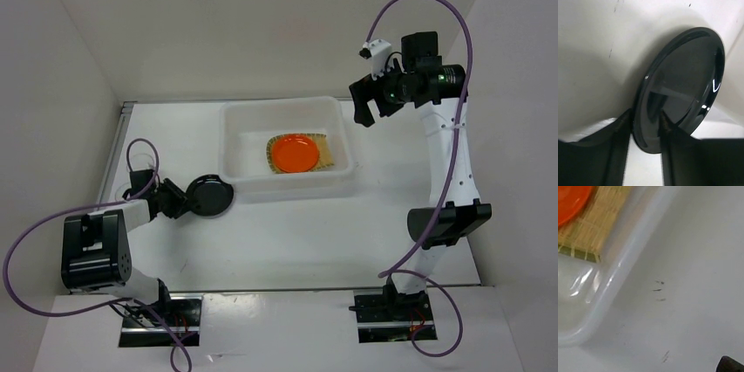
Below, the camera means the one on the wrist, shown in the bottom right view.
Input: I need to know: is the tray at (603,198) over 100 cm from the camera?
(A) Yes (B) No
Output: B
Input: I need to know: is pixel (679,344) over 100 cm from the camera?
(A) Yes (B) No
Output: B
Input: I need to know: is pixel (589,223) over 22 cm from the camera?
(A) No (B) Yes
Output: B
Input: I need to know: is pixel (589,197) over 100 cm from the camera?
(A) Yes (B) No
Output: B
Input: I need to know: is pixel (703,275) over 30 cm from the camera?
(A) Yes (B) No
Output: A
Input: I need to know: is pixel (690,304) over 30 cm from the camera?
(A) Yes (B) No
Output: A
